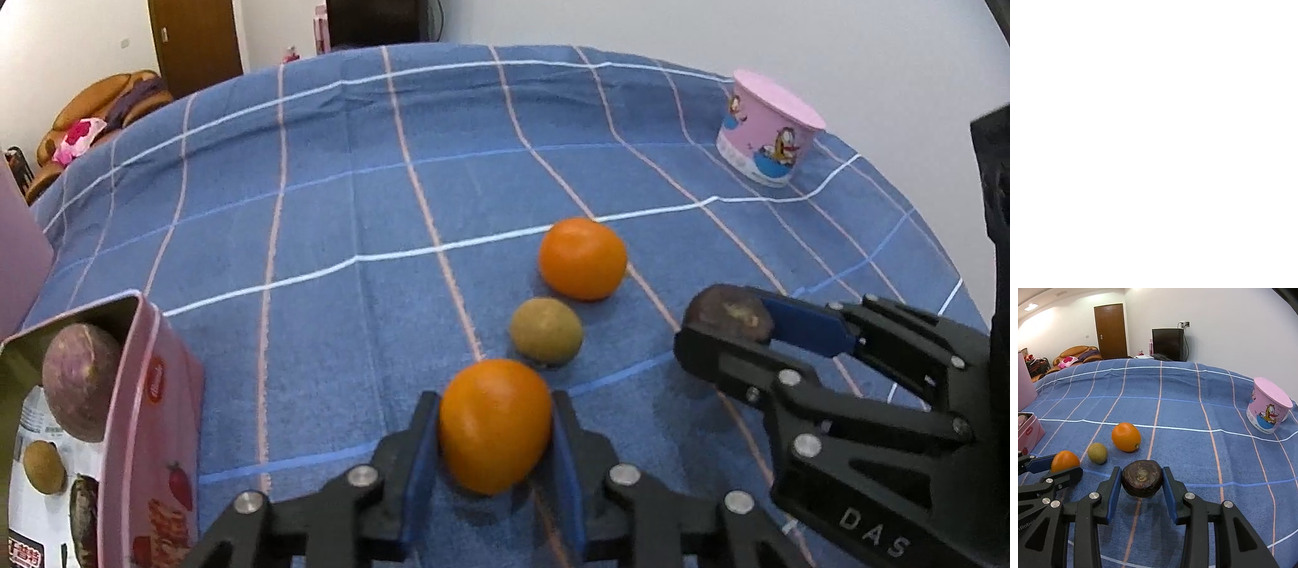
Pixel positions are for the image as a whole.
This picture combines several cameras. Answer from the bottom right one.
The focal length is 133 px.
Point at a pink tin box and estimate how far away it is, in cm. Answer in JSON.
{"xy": [1029, 432], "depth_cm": 17.7}
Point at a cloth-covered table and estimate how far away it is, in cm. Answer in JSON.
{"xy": [1182, 396], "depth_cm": 27.0}
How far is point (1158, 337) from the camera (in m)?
1.491
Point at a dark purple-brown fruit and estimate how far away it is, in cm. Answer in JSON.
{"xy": [1142, 478], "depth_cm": 10.5}
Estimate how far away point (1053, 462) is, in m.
0.131
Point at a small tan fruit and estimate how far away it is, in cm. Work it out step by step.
Location: (1097, 453)
Edges: (1097, 442), (1097, 464)
Size in pixels = 464 - 442 = 22 px
True size ≈ 2.7 cm
Distance = focal length × true size / size in pixels = 133 × 2.7 / 22 = 16.3 cm
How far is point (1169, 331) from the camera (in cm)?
120.2
